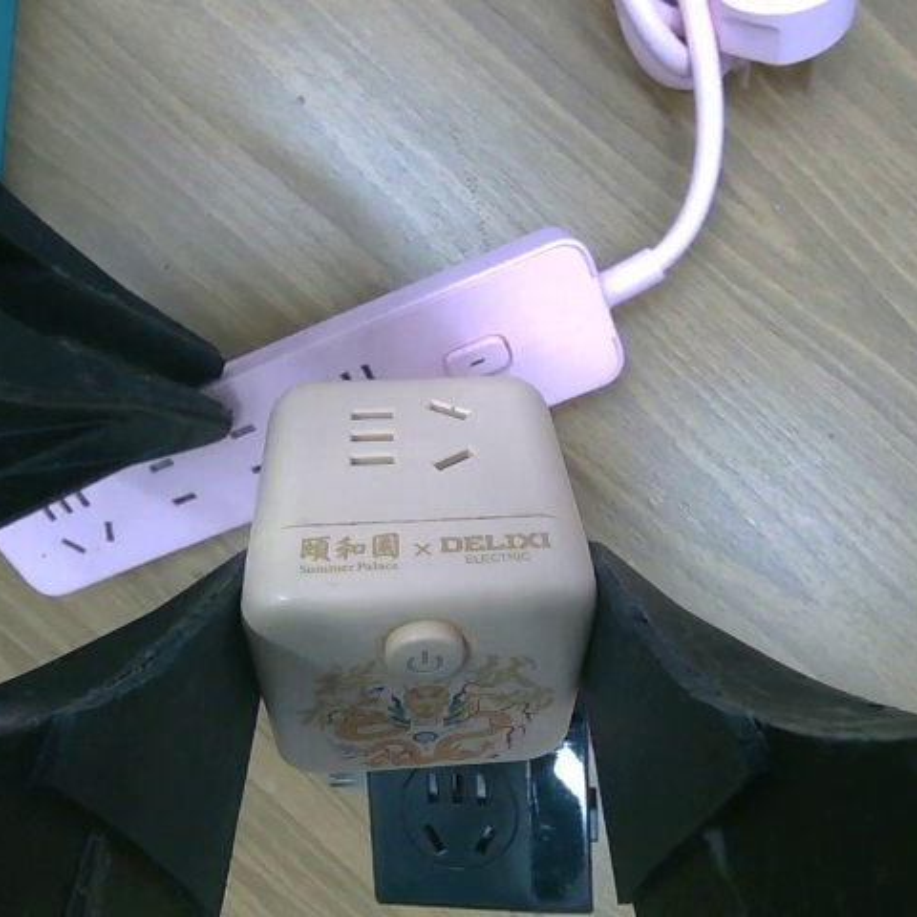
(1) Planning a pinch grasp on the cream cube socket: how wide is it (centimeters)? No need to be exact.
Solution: Approx. 5 centimeters
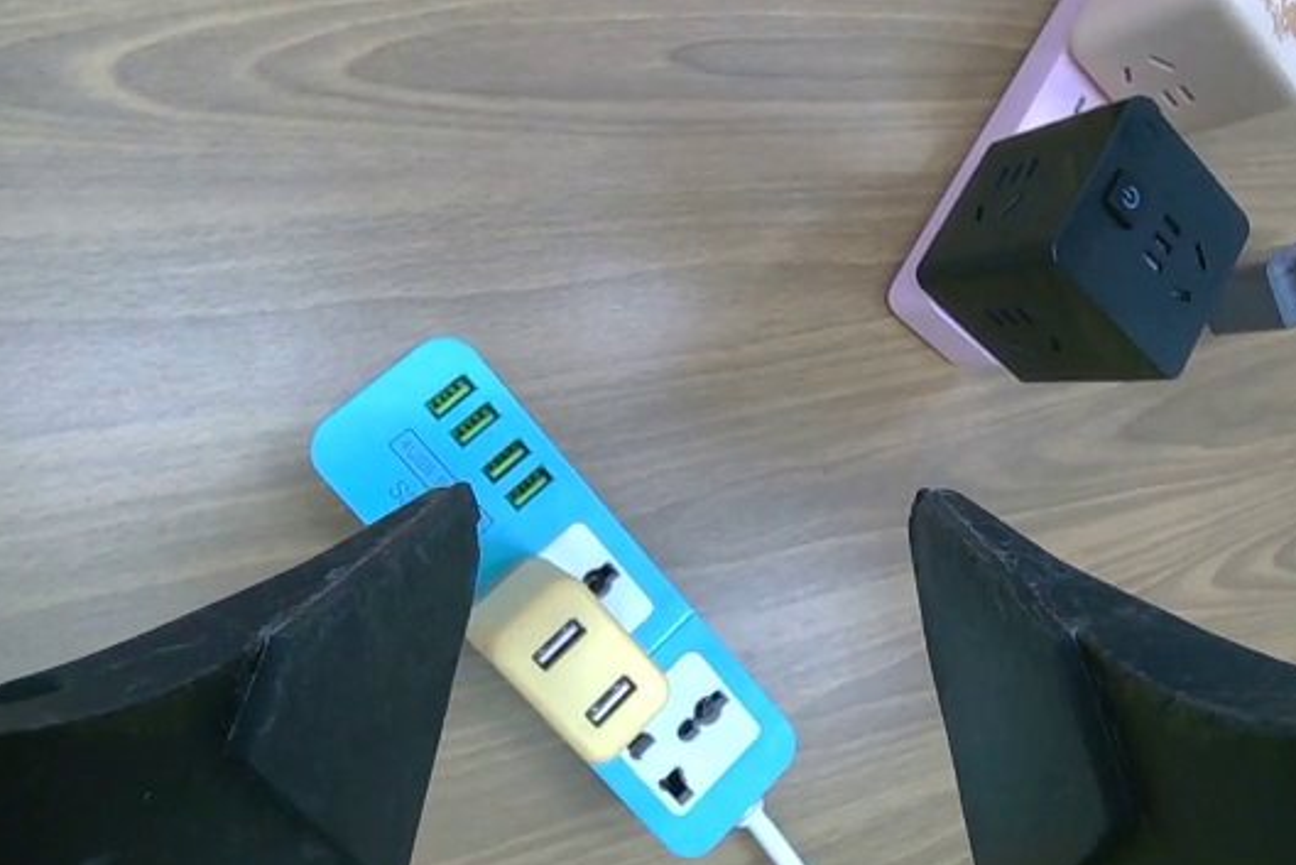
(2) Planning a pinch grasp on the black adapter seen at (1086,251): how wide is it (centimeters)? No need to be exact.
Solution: Approx. 8 centimeters
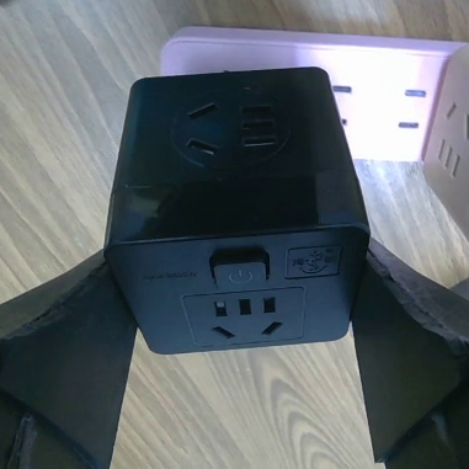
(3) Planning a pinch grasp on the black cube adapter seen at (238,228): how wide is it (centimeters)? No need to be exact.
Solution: Approx. 6 centimeters
